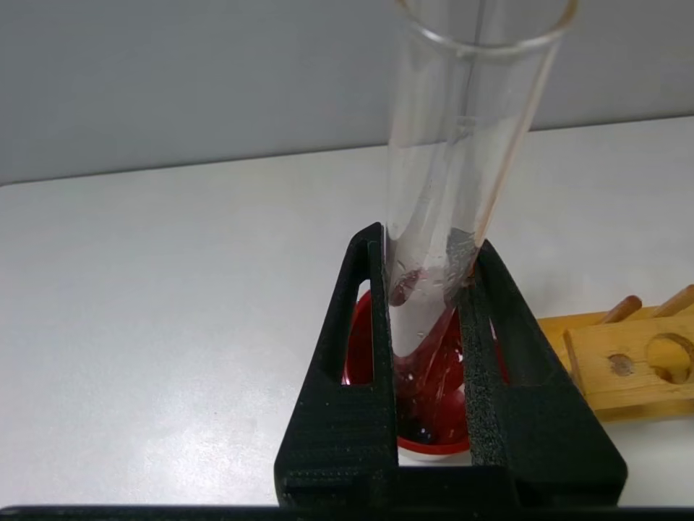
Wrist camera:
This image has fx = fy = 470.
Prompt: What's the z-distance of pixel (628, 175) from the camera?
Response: 337 millimeters.

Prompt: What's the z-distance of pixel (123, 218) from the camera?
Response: 373 millimeters.

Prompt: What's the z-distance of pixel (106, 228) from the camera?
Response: 371 millimeters.

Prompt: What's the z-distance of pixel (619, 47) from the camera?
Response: 299 millimeters.

